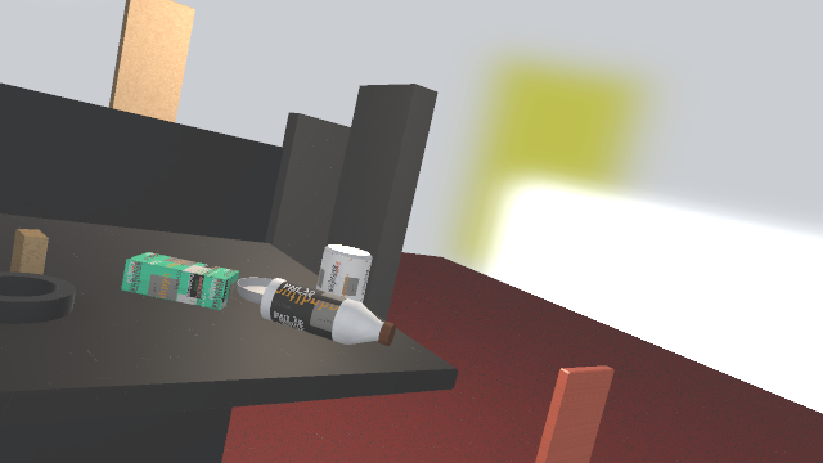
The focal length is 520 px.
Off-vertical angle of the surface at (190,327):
90°
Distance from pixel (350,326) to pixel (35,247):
398 mm
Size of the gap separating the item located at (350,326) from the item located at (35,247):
266 mm
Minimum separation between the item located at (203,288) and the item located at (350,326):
60 mm
